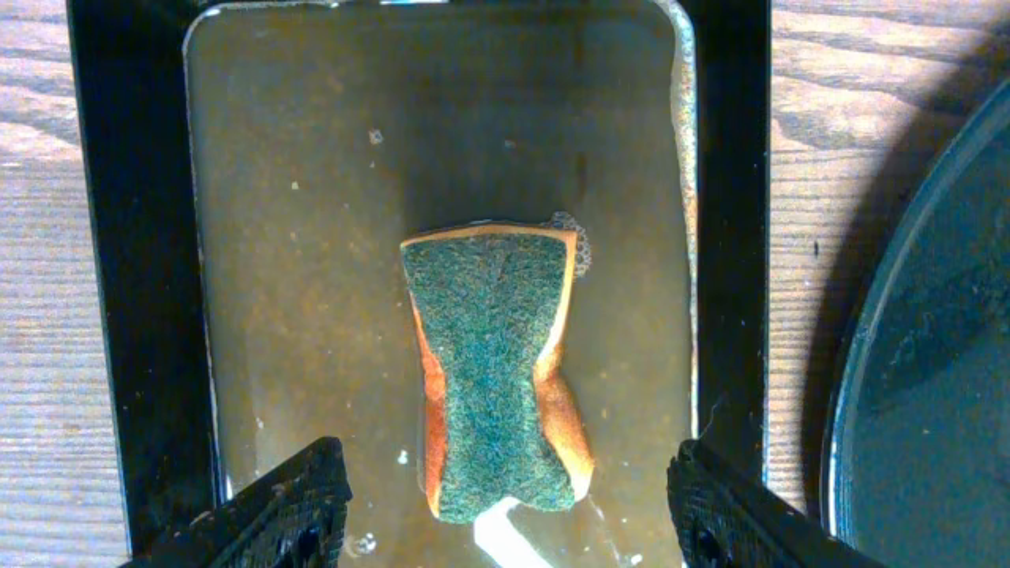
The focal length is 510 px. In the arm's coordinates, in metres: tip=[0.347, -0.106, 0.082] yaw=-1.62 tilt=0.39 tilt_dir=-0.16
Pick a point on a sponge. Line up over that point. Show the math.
Sponge: pixel (493, 371)
Spot straight below the gripper: (497, 387)
Offset right in the picture: about -0.001 m
Offset up in the picture: about 0.005 m
Picture right, in the arm's axes = (cos(yaw), sin(yaw)) = (cos(-1.62), sin(-1.62)) = (-0.049, -0.999)
Picture up, in the arm's axes = (-sin(yaw), cos(yaw)) = (0.999, -0.049)
Move = offset right * picture right + offset up * picture up = -0.001 * (-0.049, -0.999) + 0.005 * (0.999, -0.049) = (0.005, 0.001) m
New position = tip + move = (0.347, -0.106) + (0.005, 0.001) = (0.352, -0.105) m
Distance to move = sqrt(0.005^2 + 0.001^2) = 0.005 m
Lined up before the move (within 0.02 m)? 0.005 < 0.02, so yes
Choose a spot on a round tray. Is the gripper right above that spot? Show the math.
Round tray: pixel (931, 347)
Spot straight below the gripper: (497, 387)
Offset right in the picture: about 0.157 m
Offset up in the picture: about 0.007 m
Picture right, in the arm's axes = (cos(yaw), sin(yaw)) = (cos(-1.62), sin(-1.62)) = (-0.049, -0.999)
Picture up, in the arm's axes = (-sin(yaw), cos(yaw)) = (0.999, -0.049)
Move = offset right * picture right + offset up * picture up = 0.157 * (-0.049, -0.999) + 0.007 * (0.999, -0.049) = (-0.001, -0.157) m
New position = tip + move = (0.347, -0.106) + (-0.001, -0.157) = (0.346, -0.263) m
Distance to move = sqrt((-0.001)^2 + (-0.157)^2) = 0.157 m
Lined up (within 0.02 m)? 0.157 >= 0.02, so no
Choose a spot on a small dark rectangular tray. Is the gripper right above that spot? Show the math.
Small dark rectangular tray: pixel (127, 316)
Spot straight below the gripper: (497, 387)
Offset right in the picture: about -0.106 m
Offset up in the picture: about 0.020 m
Picture right, in the arm's axes = (cos(yaw), sin(yaw)) = (cos(-1.62), sin(-1.62)) = (-0.049, -0.999)
Picture up, in the arm's axes = (-sin(yaw), cos(yaw)) = (0.999, -0.049)
Move = offset right * picture right + offset up * picture up = -0.106 * (-0.049, -0.999) + 0.020 * (0.999, -0.049) = (0.025, 0.105) m
New position = tip + move = (0.347, -0.106) + (0.025, 0.105) = (0.372, -0.001) m
Distance to move = sqrt(0.025^2 + 0.105^2) = 0.108 m
Lined up (within 0.02 m)? 0.108 >= 0.02, so no
